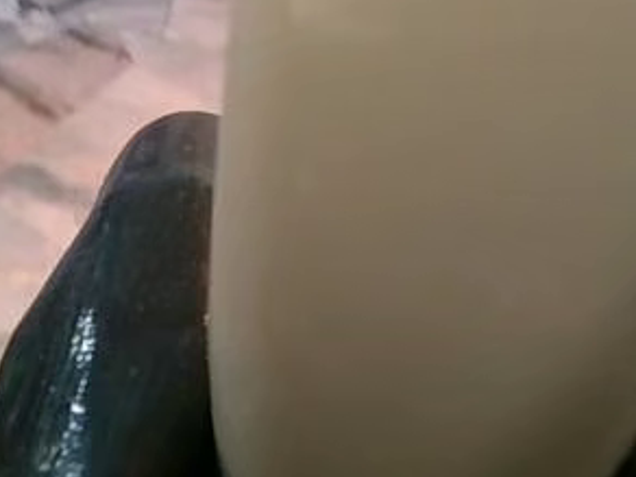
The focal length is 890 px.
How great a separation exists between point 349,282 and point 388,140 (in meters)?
0.011

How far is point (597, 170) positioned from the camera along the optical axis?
0.211 feet

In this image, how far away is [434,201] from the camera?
6.5 centimetres

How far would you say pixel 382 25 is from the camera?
0.061m

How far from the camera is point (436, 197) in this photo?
2.55 inches

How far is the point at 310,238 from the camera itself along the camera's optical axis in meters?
0.065

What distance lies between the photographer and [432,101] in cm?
6.3

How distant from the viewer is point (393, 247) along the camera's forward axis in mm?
65

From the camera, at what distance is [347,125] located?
0.208 feet

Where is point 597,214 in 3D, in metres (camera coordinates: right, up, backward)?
(0.019, 0.002, -0.065)

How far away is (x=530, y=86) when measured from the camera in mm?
63

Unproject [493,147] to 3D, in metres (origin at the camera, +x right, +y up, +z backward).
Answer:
(0.012, 0.006, -0.064)

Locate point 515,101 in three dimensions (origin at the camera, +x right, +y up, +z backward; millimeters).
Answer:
(13, 10, -63)

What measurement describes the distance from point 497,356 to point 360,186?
0.63 inches
